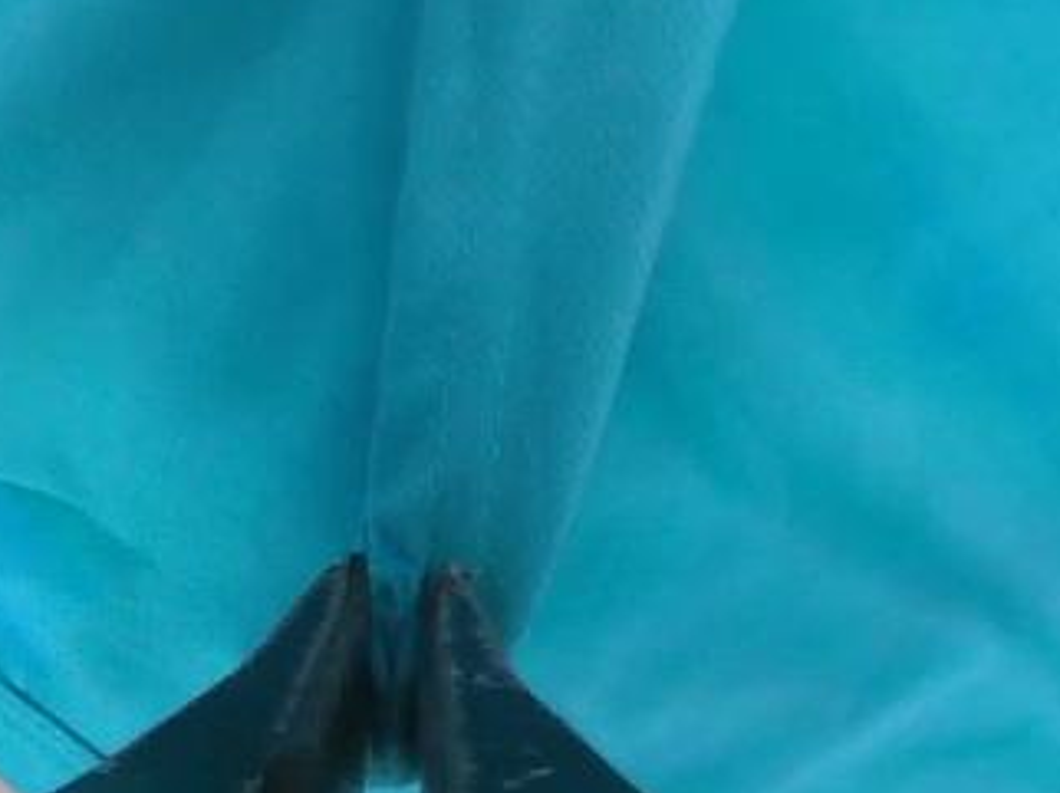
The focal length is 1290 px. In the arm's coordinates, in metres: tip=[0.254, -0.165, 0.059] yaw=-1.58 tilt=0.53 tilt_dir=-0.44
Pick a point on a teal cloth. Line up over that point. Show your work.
Teal cloth: at (804, 159)
Where the gripper would land: (332, 435)
Error right in the image ~ 0.072 m
Error up in the image ~ 0.039 m
Image right, in the arm's axes = (cos(yaw), sin(yaw)) = (cos(-1.58), sin(-1.58)) = (-0.009, -1.000)
Image up, in the arm's axes = (-sin(yaw), cos(yaw)) = (1.000, -0.009)
Move = error right * image right + error up * image up = 0.072 * (-0.009, -1.000) + 0.039 * (1.000, -0.009) = (0.038, -0.072) m
New position = tip + move = (0.254, -0.165) + (0.038, -0.072) = (0.292, -0.237) m
Distance to move = sqrt(0.038**2 + (-0.072)**2) = 0.081 m
Lined up before moving (within 0.02 m)? 0.081 >= 0.02, so no
